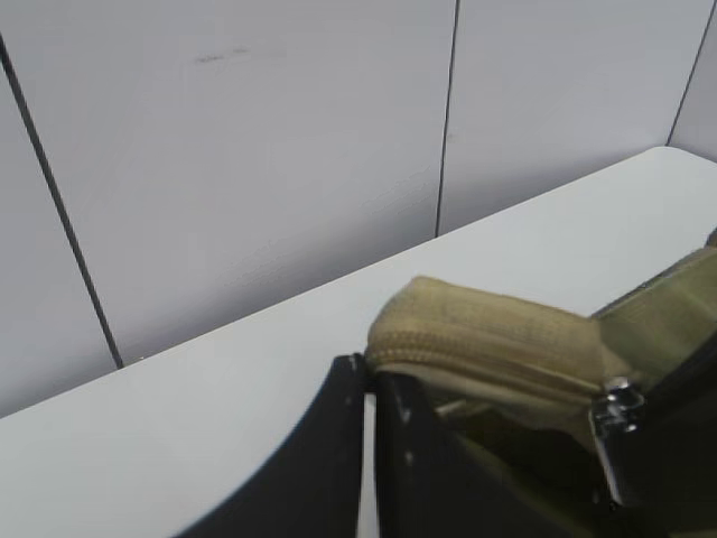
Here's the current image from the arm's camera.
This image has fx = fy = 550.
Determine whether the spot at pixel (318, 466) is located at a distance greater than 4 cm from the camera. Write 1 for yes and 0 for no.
1
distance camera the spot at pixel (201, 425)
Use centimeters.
40.5 cm
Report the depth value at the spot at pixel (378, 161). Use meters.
0.530 m
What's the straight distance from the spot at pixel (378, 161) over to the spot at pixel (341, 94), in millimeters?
85 mm
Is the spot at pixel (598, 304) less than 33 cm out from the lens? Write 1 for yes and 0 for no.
0
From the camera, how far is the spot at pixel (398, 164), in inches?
21.5 in
